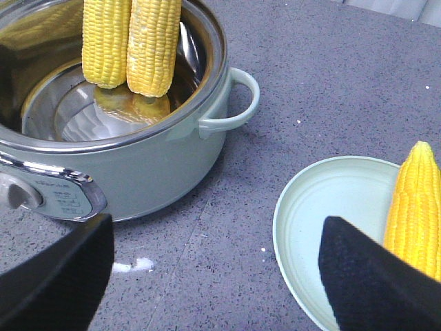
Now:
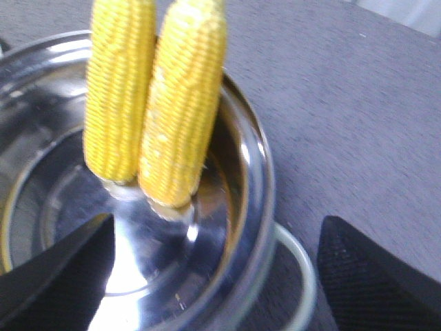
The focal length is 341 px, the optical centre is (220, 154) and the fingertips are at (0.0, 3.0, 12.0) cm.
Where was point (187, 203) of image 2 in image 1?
[164, 94]
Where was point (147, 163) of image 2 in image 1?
[134, 58]
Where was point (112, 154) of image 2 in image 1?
[106, 56]
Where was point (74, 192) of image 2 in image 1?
[74, 105]
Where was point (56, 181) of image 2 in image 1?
[59, 98]
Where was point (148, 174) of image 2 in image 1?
[135, 68]
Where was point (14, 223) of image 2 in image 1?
[28, 128]
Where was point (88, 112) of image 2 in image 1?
[86, 22]
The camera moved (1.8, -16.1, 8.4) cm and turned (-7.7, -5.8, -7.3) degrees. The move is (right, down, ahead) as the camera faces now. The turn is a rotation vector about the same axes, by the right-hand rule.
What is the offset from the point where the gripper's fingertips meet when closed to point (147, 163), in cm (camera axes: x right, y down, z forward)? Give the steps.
Same point in image 1: (134, 58)
Lens distortion: small
With the camera's turn undone = (134, 58) rotated by (7.7, 5.8, 7.3) degrees = (183, 0)
Disparity in y = 0 − 163 = -163 px
Pixels from centre = 0 − 154 = -154 px
Depth = (focal length × move down − pixels from centre × move ahead) / disparity = (341 × (-16.1) − (-154) × 8.4) / (-163) = (-5490.1 − (-1293.6)) / (-163) = -4196.5 / (-163) = 25.7 cm
Right of the camera = (x − centre x) × depth / focal length = (147 − 220) × 25.7 / 341 = -5.5 cm
Down from the camera = (y − centre y) × depth / focal length = (163 − 154) × 25.7 / 341 = 0.7 cm
From the fingertips = (right, down, depth) − fingertips = (-5.5, 0.7, 25.7) − (0.0, 3.0, 12.0) = (-5.5, -2.3, 13.7) cm
Between the fingers? no
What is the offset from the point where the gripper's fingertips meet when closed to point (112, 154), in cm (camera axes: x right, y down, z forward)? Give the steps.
Same point in image 1: (106, 56)
Lens distortion: small
With the camera's turn undone = (106, 56) rotated by (7.7, 5.8, 7.3) degrees = (155, -5)
Disparity in y = -5 − 154 = -159 px
Pixels from centre = -5 − 154 = -159 px
Depth = (focal length × move down − pixels from centre × move ahead) / disparity = (341 × (-16.1) − (-159) × 8.4) / (-159) = (-5490.1 − (-1335.6)) / (-159) = -4154.5 / (-159) = 26.1 cm
Right of the camera = (x − centre x) × depth / focal length = (112 − 220) × 26.1 / 341 = -8.3 cm
Down from the camera = (y − centre y) × depth / focal length = (154 − 154) × 26.1 / 341 = 0.0 cm
From the fingertips = (right, down, depth) − fingertips = (-8.3, 0.0, 26.1) − (0.0, 3.0, 12.0) = (-8.3, -3.0, 14.1) cm
Between the fingers? no
